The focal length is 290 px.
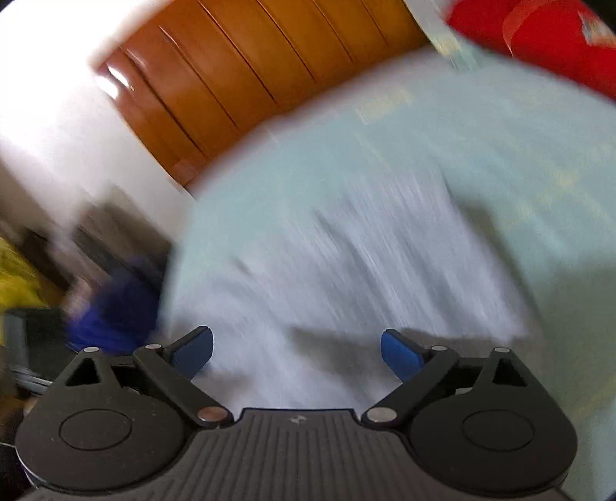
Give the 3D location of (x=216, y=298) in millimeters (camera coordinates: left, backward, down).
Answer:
(123, -379, 46)

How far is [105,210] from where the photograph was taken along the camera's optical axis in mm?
938

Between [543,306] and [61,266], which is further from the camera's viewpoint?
[61,266]

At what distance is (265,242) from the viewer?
0.400 metres

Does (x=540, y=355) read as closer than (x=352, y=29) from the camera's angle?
Yes

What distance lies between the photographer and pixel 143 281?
75.3cm

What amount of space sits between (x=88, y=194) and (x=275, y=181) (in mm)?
901

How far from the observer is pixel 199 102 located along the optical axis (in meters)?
0.690

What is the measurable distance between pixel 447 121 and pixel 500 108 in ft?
0.334

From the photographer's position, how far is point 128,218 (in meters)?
0.991

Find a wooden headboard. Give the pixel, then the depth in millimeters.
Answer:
[246, 73], 658 millimeters

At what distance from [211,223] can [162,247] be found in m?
0.698

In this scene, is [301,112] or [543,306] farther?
[301,112]

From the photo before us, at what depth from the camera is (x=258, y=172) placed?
1.961 ft

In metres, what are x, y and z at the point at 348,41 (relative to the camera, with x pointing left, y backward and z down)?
(-0.114, -0.604, -0.611)

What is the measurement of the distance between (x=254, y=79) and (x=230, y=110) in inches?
4.52

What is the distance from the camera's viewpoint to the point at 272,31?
586mm

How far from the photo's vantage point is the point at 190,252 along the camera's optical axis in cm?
53.1
